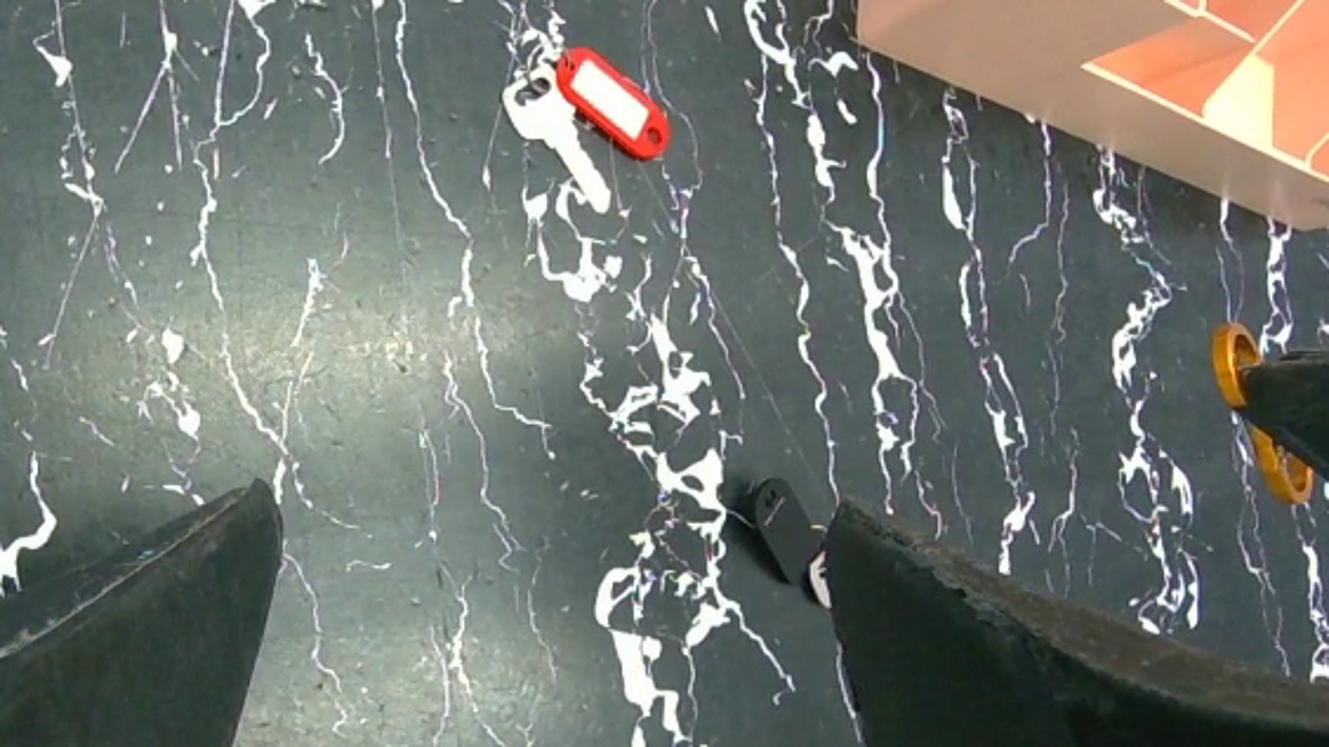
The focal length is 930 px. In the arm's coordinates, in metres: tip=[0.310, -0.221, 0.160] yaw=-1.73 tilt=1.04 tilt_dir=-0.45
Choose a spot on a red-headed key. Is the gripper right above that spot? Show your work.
Red-headed key: at (592, 86)
Spot straight below the gripper: (345, 502)
Offset right in the picture ≈ 0.080 m
Offset up in the picture ≈ 0.144 m
Picture right, in the arm's axes = (cos(yaw), sin(yaw)) = (cos(-1.73), sin(-1.73)) = (-0.159, -0.987)
Picture up, in the arm's axes = (-sin(yaw), cos(yaw)) = (0.987, -0.159)
Move = offset right × picture right + offset up × picture up = 0.080 × (-0.159, -0.987) + 0.144 × (0.987, -0.159) = (0.129, -0.102) m
New position = tip + move = (0.310, -0.221) + (0.129, -0.102) = (0.439, -0.323) m
Length of the move = √(0.129² + (-0.102)²) = 0.164 m
Lined up (within 0.02 m)? 0.164 ≥ 0.02, so no
